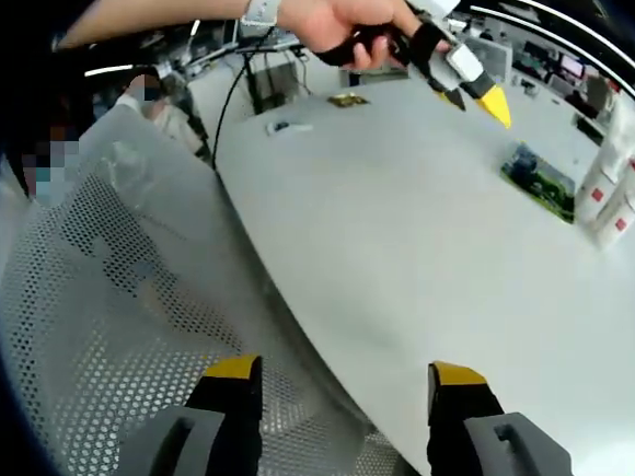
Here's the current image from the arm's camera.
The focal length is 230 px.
What's the front-to-back distance from the point at (374, 385) to the point at (405, 260), relative to the camera?
[A] 47 mm [B] 94 mm [C] 66 mm
Answer: A
What's the front-to-back distance from the point at (531, 270) to the point at (191, 137), relative to the camera?
[A] 1870 mm [B] 2731 mm [C] 3988 mm [D] 1281 mm
Answer: D
What's the front-to-back distance from the point at (469, 407) to the point at (349, 241), relative to the camera?
[A] 123 mm [B] 76 mm [C] 321 mm [D] 198 mm
Answer: A
Tell me how far into the scene the point at (519, 196) sits, measured from the camera.
[A] 291 mm [B] 72 mm [C] 182 mm [D] 114 mm
Answer: C
